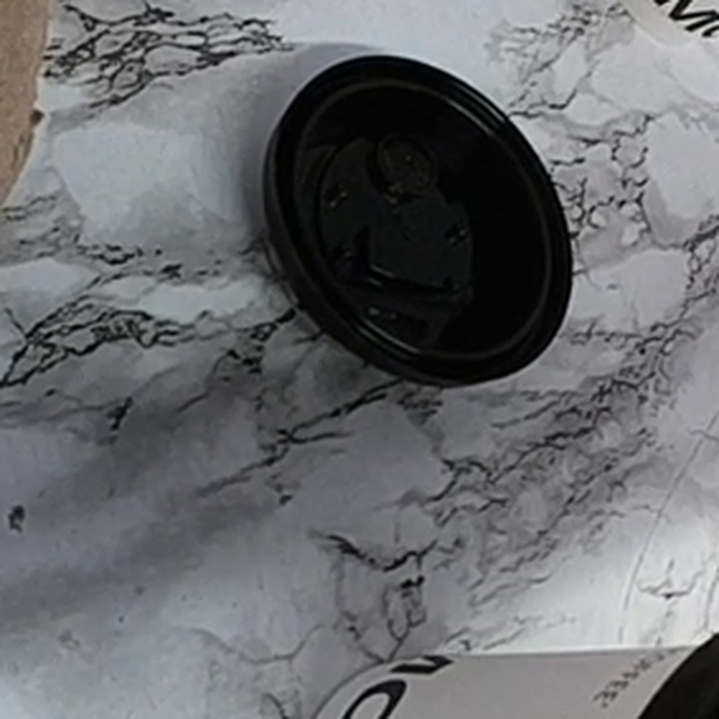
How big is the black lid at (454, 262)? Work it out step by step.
Real size ≈ 8.7 cm
Opposite edges: (294, 102), (542, 350)
Size in the image = √((542 - 294)² + (350 - 102)²) = 351 px
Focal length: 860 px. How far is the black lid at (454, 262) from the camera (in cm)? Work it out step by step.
Distance from the camera = focal length · real size / size in the image = 860 · 8.7 / 351 = 21.3 cm
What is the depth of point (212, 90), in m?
0.20
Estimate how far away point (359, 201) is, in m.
0.22
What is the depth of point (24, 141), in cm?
12.1
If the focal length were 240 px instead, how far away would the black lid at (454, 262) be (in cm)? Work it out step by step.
Distance from the camera = focal length · real size / size in the image = 240 · 8.7 / 351 = 5.9 cm
